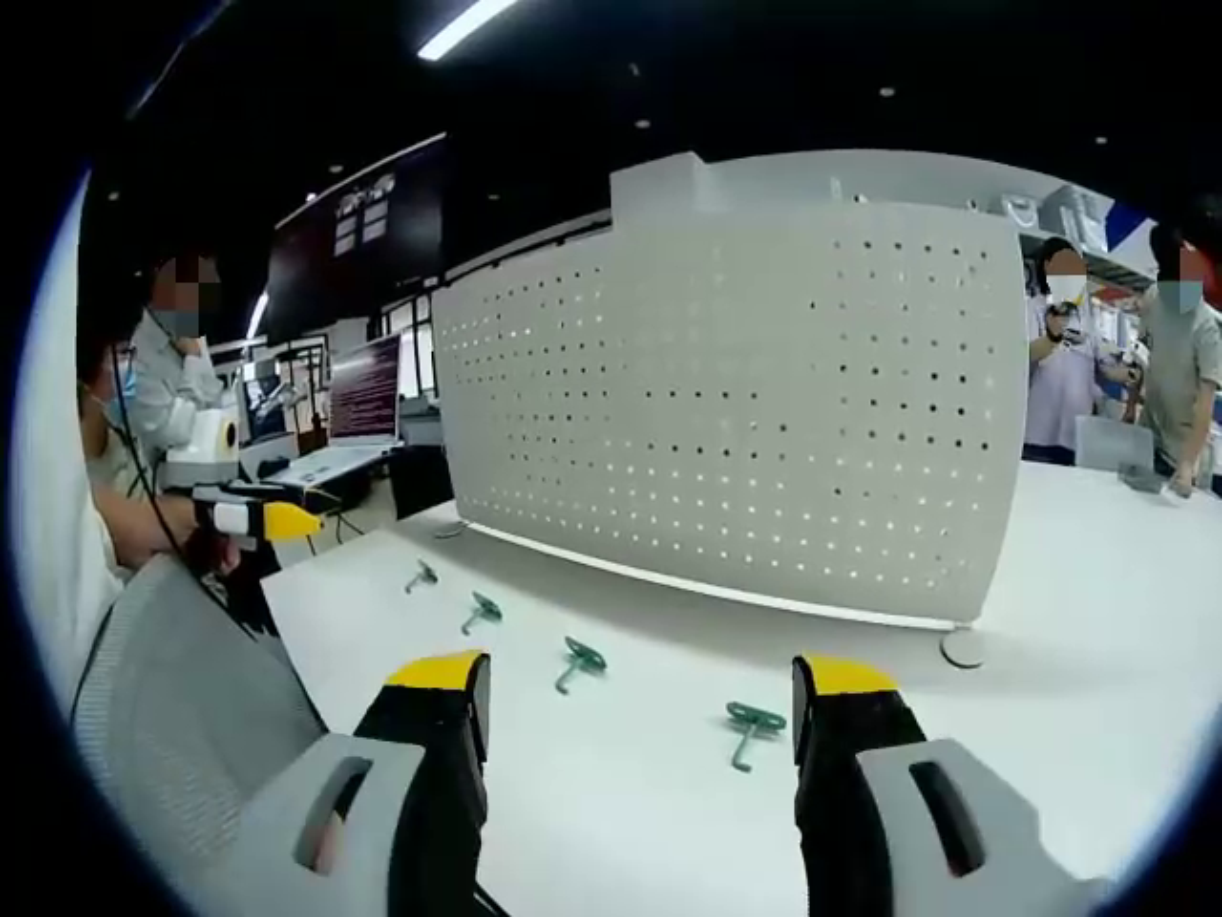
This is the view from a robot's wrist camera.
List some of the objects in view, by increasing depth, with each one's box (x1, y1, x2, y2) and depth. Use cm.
1. green metal hook: [727, 701, 787, 774], 23.0 cm
2. white pegboard: [435, 204, 1027, 621], 30.4 cm
3. green metal hook: [556, 636, 607, 695], 31.2 cm
4. black wall-mounted screen: [263, 139, 445, 344], 59.8 cm
5. laptop: [265, 334, 401, 489], 77.5 cm

